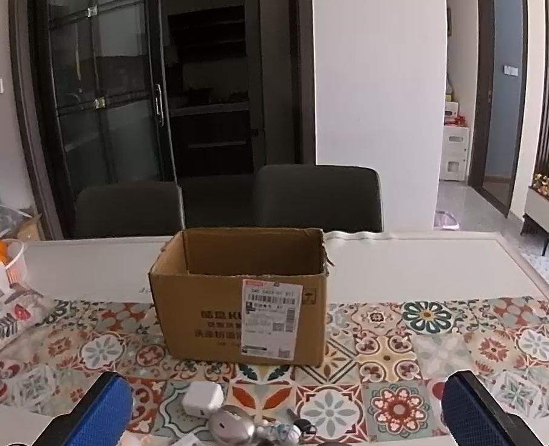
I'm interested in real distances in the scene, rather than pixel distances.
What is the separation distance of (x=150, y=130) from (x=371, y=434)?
1768mm

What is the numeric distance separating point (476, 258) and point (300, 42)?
118.0cm

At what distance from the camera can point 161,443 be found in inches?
15.28

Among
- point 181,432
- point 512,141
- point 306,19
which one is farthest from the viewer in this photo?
point 512,141

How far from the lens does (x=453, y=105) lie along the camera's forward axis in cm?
361.0

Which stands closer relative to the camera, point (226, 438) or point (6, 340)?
point (226, 438)

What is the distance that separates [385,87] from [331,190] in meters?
0.77

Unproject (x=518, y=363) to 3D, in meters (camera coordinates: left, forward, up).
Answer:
(-0.381, 0.461, -0.207)

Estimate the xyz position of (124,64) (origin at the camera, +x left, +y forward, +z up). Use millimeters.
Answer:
(752, 1665, 819)

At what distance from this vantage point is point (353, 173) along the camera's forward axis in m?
1.06

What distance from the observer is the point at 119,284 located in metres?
0.74

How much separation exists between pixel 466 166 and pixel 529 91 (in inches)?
56.40

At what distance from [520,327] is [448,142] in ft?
11.42

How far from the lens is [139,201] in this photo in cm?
100.4

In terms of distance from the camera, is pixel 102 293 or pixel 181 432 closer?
pixel 181 432

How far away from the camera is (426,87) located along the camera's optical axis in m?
1.51

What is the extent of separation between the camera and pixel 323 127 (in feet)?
5.33

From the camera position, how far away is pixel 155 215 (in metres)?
0.99

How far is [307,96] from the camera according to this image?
1.57 metres

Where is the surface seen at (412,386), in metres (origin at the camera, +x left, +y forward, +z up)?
(-0.190, 0.454, -0.221)

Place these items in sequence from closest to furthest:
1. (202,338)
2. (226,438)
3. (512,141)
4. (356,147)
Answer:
(226,438) < (202,338) < (356,147) < (512,141)

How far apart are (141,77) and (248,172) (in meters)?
2.08

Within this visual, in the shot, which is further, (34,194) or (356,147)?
(34,194)
